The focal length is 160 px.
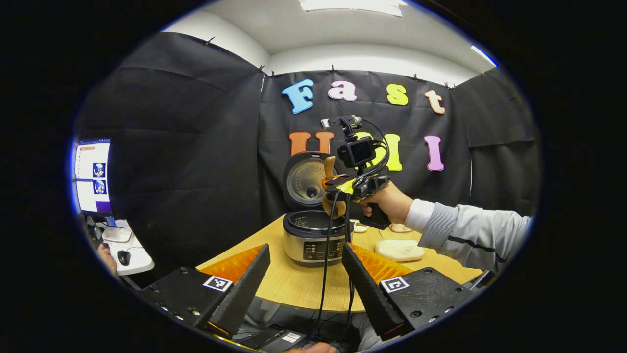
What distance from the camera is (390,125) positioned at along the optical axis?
1020 mm

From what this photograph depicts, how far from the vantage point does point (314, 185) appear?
22.71 inches

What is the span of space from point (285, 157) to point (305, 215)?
2.129 ft

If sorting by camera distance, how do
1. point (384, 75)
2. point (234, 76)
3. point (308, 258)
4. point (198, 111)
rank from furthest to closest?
point (384, 75) > point (234, 76) > point (198, 111) > point (308, 258)

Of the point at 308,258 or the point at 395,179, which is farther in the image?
the point at 395,179

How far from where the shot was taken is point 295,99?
3.645ft

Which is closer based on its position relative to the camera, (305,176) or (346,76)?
(305,176)

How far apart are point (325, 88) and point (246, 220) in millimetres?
1309

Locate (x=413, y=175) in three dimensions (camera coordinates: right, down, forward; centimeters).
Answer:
(72.4, -2.3, 96.3)

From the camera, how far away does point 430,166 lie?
928 mm

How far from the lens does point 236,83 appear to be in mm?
855

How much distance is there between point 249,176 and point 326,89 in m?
0.979

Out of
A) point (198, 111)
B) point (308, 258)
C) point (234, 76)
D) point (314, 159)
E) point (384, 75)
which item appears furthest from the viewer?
point (384, 75)

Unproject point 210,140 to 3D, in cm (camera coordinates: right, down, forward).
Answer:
(-61.1, -25.1, 76.3)

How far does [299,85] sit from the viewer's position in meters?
1.107

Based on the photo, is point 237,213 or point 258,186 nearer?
point 237,213

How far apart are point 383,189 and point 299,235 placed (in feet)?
0.815

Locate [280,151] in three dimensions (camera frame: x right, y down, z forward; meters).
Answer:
(-0.231, -0.219, 1.094)

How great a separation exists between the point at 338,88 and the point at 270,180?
99.6 centimetres

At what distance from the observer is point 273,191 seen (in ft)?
3.640

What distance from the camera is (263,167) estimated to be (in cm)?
111.0

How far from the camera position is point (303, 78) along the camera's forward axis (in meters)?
1.110

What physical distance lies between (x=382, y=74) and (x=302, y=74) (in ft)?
2.383
